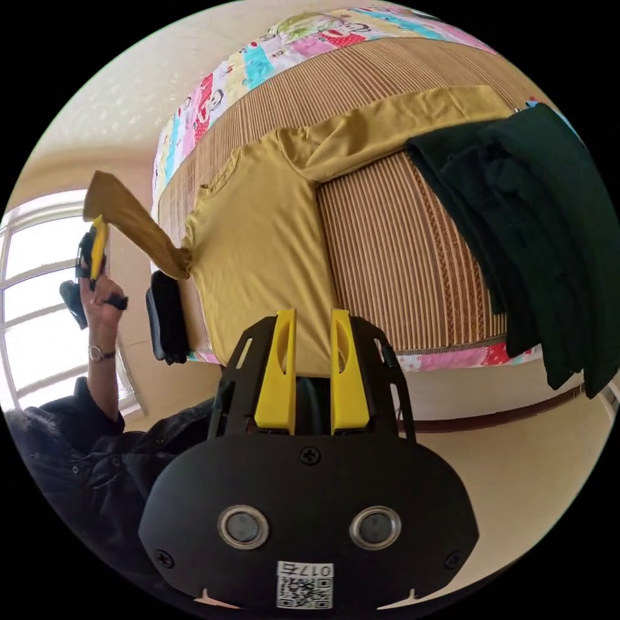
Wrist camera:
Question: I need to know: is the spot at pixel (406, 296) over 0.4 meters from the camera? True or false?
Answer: False.

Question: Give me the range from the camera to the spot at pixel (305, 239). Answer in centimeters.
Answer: About 31.7 centimeters.

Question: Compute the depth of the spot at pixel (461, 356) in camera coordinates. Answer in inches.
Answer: About 9.2 inches.

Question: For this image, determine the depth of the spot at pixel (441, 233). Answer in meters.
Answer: About 0.219 meters.

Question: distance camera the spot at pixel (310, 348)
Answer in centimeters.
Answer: About 35.5 centimeters.

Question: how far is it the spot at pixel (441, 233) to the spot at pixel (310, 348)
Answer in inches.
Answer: About 12.2 inches.

